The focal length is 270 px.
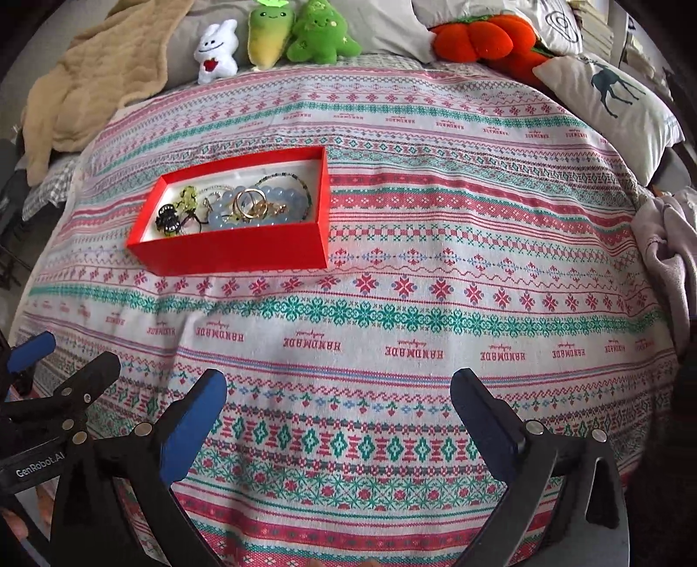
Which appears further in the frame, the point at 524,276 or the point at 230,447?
the point at 524,276

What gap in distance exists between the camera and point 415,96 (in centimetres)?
31.1

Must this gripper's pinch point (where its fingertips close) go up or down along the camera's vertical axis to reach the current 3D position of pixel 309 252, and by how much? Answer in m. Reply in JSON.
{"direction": "up", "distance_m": 0.068}

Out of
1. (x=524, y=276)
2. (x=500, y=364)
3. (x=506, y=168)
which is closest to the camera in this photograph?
(x=500, y=364)

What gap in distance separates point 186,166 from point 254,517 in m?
0.39

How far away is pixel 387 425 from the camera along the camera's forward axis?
0.16 meters

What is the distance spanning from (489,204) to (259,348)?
0.838ft

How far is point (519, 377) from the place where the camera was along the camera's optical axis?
0.16m

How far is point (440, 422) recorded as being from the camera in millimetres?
158

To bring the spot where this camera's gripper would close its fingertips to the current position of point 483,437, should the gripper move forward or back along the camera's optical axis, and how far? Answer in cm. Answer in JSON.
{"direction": "back", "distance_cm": 5.8}

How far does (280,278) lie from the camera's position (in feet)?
0.71

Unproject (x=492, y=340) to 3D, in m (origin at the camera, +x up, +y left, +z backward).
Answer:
(-0.035, -0.116, -0.179)

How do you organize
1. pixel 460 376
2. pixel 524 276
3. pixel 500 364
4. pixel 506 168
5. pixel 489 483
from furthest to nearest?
pixel 506 168, pixel 524 276, pixel 500 364, pixel 489 483, pixel 460 376

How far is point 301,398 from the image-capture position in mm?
172

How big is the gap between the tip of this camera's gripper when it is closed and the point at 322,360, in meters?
0.05

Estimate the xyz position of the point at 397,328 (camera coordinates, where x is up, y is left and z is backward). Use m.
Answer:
(-0.024, -0.040, -0.189)

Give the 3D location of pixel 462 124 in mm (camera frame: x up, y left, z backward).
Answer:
(243, -174, -298)

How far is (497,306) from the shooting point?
19.1 cm

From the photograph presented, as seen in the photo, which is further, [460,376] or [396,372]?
[396,372]

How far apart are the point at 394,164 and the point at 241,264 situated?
0.623 feet

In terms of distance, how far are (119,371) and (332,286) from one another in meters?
0.17

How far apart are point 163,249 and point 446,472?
0.27 metres

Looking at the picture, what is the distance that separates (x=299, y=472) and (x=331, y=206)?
22.8cm

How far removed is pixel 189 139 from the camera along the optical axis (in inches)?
13.51

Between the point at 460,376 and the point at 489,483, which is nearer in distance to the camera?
the point at 460,376

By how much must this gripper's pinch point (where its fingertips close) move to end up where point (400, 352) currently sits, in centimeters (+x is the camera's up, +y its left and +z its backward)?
(-0.4, -4.0, -5.1)

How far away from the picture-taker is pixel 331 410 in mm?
166
